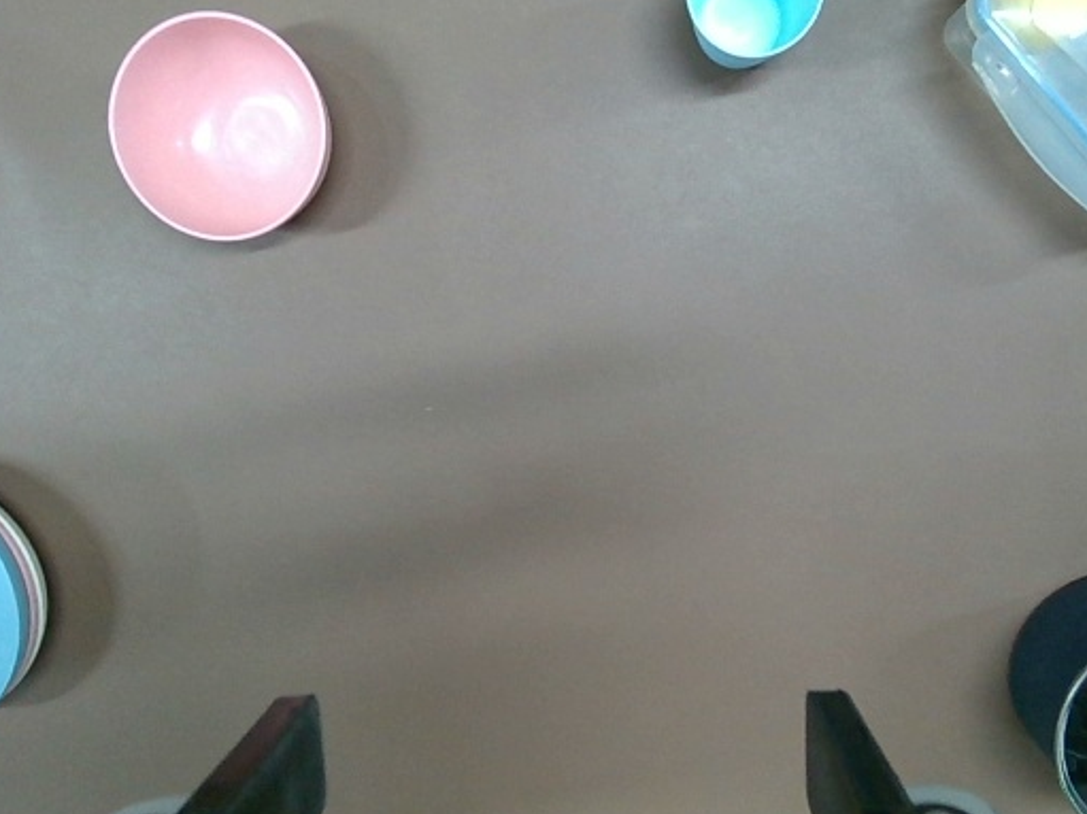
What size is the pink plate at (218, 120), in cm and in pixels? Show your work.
Real size ≈ 13.6 cm
Opposite edges: (142, 201), (292, 51)
Size in pixels = √((292 - 142)² + (201 - 51)²) = 212 px
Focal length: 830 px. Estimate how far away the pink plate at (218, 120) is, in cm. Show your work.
Depth = focal length × real size / size in pixels = 830 × 13.6 / 212 = 53.2 cm
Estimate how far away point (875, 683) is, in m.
0.609
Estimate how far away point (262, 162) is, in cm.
54.9
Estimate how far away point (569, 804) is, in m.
0.637
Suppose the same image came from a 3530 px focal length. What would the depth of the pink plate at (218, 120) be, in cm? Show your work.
Depth = focal length × real size / size in pixels = 3530 × 13.6 / 212 = 226.5 cm
